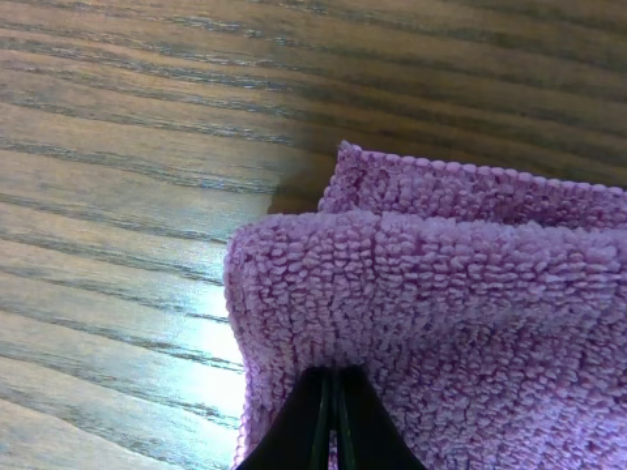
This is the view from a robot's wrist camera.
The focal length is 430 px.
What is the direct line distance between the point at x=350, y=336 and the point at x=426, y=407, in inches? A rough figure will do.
1 inch.
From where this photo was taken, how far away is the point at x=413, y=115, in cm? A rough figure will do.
8 centimeters.
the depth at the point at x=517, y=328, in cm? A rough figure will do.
8 centimeters.
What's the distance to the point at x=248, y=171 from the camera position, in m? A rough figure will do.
0.09 meters.
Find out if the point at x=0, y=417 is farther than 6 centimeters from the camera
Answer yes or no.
Yes.
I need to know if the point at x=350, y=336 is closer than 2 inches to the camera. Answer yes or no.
No.
